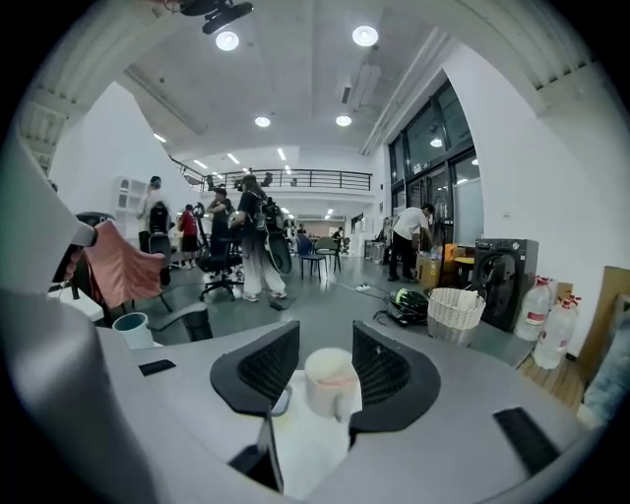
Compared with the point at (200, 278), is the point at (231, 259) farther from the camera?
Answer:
no
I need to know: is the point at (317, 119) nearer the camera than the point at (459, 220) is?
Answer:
no
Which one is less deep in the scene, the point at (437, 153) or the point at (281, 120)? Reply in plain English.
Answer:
The point at (437, 153) is nearer.
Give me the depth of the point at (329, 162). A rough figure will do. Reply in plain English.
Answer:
Maybe 5.8 m.
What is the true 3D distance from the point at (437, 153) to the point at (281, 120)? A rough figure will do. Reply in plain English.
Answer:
That's roughly 5.5 m.
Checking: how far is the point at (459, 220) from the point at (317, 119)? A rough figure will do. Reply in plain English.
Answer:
Roughly 5.7 m.
